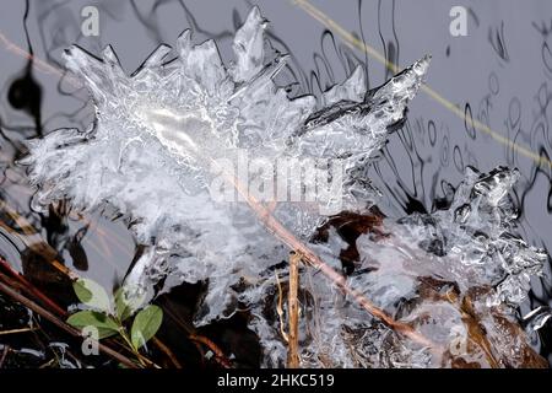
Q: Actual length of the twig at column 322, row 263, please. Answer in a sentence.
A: At full length, the twig at column 322, row 263 measures close to 5.2 in.
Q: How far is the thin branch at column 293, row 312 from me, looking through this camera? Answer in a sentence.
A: The picture puts the thin branch at column 293, row 312 at a depth of 15.2 in.
